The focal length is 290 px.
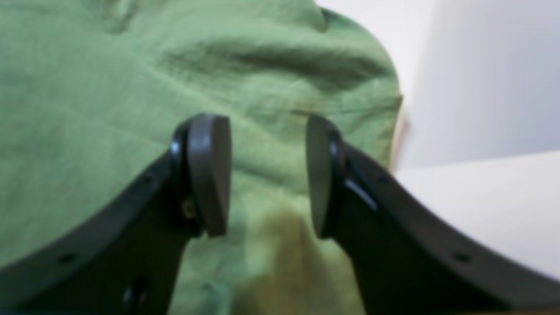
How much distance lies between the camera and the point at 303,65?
18.7 cm

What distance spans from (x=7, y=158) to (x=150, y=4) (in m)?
0.133

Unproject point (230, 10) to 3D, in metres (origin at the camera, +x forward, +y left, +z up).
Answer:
(0.200, 0.035, 0.101)

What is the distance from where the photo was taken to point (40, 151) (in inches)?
6.36

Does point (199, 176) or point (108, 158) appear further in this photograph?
point (108, 158)

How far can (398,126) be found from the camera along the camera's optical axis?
204 millimetres

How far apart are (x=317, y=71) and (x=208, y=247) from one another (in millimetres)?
126

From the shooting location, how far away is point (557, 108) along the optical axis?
0.229m

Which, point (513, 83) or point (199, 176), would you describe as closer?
point (199, 176)

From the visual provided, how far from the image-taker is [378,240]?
0.073m

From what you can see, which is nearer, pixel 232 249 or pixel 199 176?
pixel 199 176

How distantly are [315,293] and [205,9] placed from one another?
0.197 meters

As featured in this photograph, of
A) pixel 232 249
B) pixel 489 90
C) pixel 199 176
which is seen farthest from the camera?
pixel 489 90

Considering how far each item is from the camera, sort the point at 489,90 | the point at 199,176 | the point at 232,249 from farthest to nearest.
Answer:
the point at 489,90 > the point at 232,249 > the point at 199,176

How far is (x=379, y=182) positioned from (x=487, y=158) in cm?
17.1

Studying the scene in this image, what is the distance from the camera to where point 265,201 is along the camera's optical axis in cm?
17.3

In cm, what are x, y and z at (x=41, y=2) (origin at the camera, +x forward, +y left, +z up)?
(18.7, 16.1, 10.4)

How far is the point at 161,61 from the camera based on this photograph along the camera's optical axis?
0.187m

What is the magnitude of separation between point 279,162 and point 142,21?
0.455 ft

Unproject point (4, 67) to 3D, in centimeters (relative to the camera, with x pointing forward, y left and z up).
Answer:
(17.2, 17.2, 5.6)

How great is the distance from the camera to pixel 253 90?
0.186m

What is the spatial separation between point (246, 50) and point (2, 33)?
0.158 metres

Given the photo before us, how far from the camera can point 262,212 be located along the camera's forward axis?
171 mm
